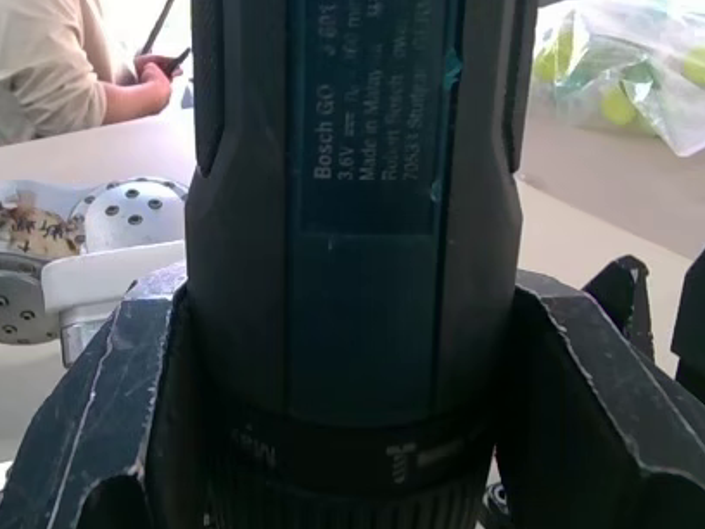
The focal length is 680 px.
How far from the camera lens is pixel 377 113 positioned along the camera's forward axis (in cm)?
5.9

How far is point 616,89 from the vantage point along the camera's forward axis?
570 millimetres

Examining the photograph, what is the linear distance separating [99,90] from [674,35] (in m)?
0.693

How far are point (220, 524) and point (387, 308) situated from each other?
41 mm

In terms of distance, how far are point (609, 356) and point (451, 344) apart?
0.048 ft

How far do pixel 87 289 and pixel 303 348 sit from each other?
0.118 meters

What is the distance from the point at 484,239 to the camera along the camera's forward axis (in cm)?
6.7

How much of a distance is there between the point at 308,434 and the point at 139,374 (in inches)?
0.74

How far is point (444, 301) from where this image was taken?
0.067m

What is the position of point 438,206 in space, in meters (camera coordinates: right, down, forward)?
(0.008, -0.005, 0.063)

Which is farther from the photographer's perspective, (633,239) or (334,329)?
(633,239)

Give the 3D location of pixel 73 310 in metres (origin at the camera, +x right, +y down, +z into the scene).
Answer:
(-0.070, 0.012, 0.168)

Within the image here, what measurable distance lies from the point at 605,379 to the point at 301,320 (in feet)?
0.093

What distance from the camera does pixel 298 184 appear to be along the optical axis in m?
0.061

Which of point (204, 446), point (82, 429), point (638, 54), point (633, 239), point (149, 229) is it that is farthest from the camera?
point (638, 54)

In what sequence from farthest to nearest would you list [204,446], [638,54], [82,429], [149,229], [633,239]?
1. [638,54]
2. [633,239]
3. [149,229]
4. [204,446]
5. [82,429]

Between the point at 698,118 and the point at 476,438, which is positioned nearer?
the point at 476,438

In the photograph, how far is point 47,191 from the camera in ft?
0.900

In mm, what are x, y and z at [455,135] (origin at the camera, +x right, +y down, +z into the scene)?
(9, -12, 62)

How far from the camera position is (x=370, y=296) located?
0.065 m

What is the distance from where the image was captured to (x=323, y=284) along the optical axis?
0.211 feet

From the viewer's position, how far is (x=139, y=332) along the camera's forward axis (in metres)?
0.069

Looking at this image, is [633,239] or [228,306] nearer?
[228,306]
